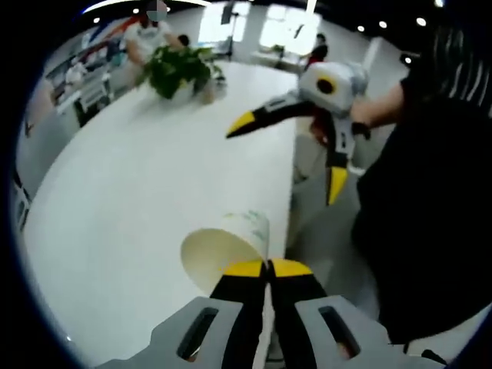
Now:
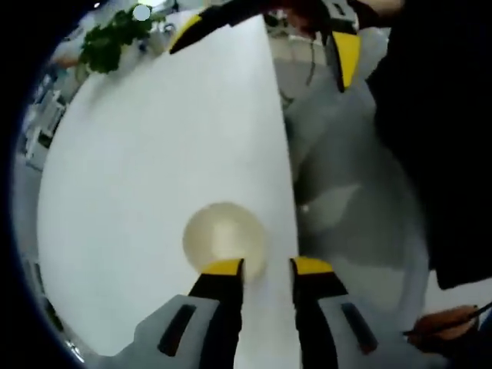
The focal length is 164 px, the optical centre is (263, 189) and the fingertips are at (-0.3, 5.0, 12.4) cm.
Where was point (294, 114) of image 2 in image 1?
[301, 193]
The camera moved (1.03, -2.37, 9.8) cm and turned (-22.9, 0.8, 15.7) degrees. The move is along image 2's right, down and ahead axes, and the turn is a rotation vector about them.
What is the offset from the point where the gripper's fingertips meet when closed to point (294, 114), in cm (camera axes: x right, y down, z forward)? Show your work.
Same point in image 1: (301, 193)
Lens distortion: small
Without the rotation = (301, 193) rotated by (22.9, -0.8, -15.7) degrees = (292, 114)
Parallax in x = 292 - 294 = -2 px, too small to triangulate
Estimated depth ~ 29.1 cm
Right of the camera ~ 5.9 cm
Down from the camera ~ -14.6 cm
Offset = (right, down, depth) - fingertips = (5.9, -14.6, 29.1) - (-0.3, 5.0, 12.4) = (6.2, -19.6, 16.7) cm
Between the fingers? no
